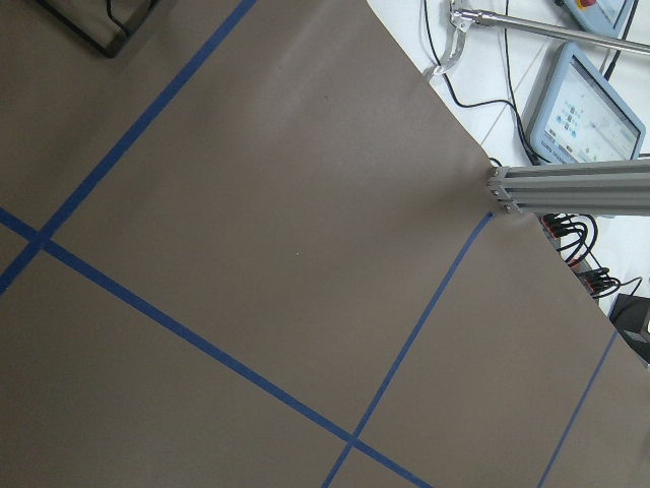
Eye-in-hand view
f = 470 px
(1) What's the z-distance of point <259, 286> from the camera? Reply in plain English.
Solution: I'd estimate 19.3 inches.
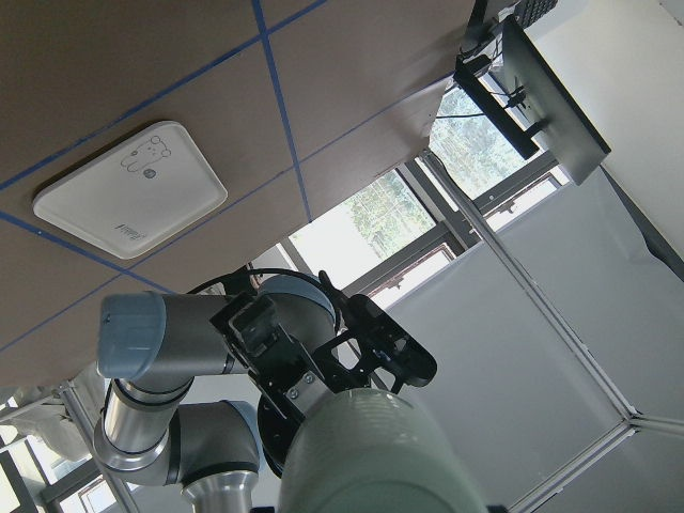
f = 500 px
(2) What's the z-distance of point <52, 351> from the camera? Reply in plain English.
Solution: I'd estimate 42.6 inches.
